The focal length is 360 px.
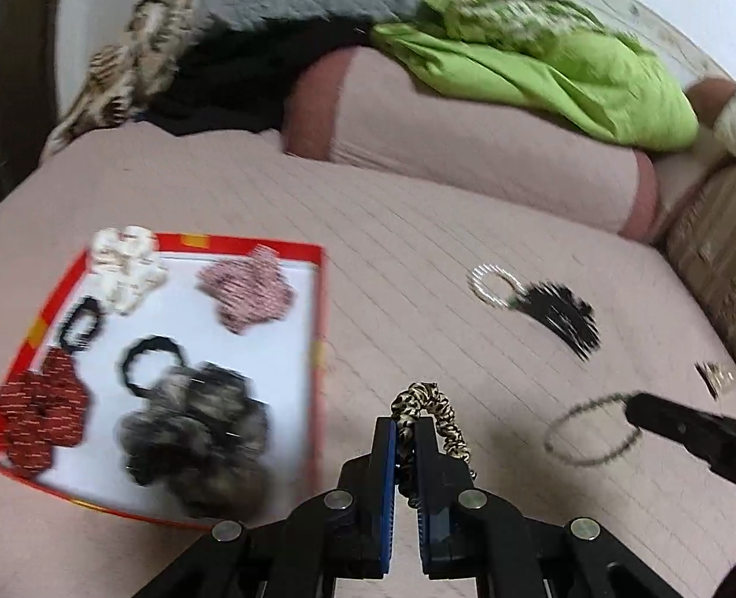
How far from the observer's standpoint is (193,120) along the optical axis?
0.58 m

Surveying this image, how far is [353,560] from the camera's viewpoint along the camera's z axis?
2.41 inches

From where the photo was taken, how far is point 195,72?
1.887 ft

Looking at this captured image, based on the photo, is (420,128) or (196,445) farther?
(420,128)

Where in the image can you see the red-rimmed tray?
(314, 317)

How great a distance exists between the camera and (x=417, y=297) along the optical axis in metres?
0.37

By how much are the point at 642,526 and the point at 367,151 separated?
66.0 cm

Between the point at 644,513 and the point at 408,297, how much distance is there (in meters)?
0.32

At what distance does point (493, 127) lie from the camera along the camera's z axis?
57.7 cm

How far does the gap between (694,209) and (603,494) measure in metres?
0.74

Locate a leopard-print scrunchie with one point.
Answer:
(438, 411)

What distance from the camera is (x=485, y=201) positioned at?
1.927 ft

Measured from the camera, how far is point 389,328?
1.074ft

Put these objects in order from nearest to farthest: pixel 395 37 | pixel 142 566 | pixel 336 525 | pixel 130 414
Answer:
pixel 336 525, pixel 142 566, pixel 130 414, pixel 395 37

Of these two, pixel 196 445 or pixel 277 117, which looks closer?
pixel 196 445

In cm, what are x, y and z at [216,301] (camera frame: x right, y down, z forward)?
(-13.6, 0.0, 30.6)

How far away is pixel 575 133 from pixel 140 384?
78.0 centimetres

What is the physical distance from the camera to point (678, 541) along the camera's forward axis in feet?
0.59

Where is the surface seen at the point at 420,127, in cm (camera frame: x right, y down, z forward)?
(8.5, -30.4, 58.3)
